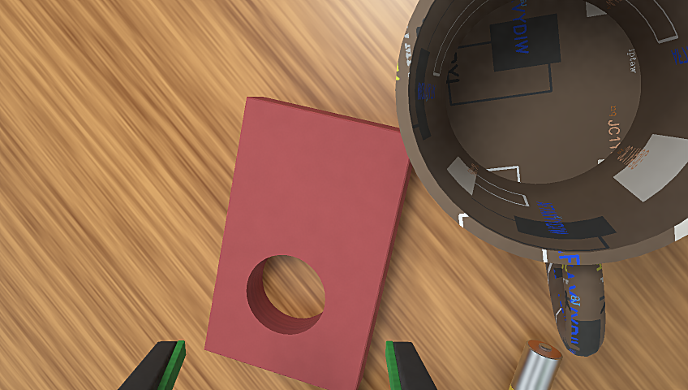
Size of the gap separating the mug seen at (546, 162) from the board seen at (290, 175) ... 0.008 meters
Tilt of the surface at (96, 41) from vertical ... 90°
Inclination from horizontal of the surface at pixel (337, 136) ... 0°
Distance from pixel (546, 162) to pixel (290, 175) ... 0.097 meters
